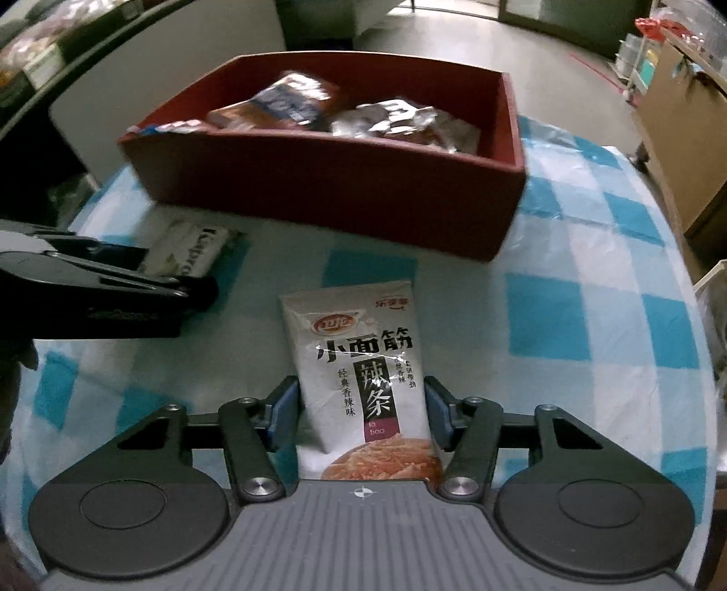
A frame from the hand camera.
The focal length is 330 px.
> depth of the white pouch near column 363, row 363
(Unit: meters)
approx. 0.134 m
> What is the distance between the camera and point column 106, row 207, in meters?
approx. 0.260 m
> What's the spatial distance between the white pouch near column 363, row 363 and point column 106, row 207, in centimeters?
approx. 31.5 cm
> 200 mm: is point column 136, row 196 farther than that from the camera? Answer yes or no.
yes
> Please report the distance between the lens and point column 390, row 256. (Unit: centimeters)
approx. 20.5 cm
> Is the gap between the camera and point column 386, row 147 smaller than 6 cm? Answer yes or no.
no
